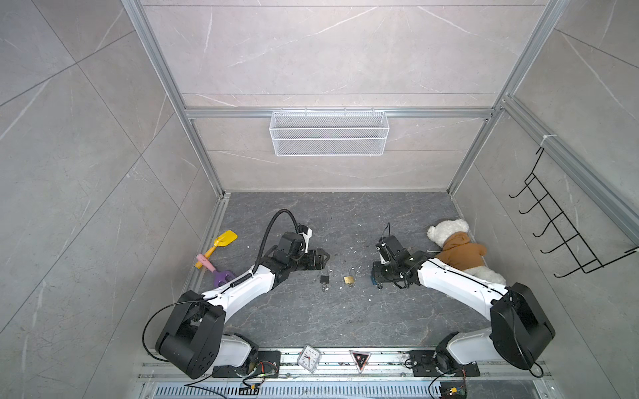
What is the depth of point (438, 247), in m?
1.000
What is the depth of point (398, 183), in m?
1.248
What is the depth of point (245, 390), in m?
0.732
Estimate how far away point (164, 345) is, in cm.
43.3
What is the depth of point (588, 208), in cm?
63.1
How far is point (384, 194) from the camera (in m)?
1.219
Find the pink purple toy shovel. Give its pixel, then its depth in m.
(217, 275), 0.940 m
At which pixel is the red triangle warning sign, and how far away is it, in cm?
(361, 357), 75.8 cm
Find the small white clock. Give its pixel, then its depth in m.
(309, 358), 0.745 m
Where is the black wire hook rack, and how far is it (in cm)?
(560, 244), 66.5 cm
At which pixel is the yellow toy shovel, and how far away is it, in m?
(229, 236), 1.055 m
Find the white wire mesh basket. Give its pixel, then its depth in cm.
(290, 137), 95.6 cm
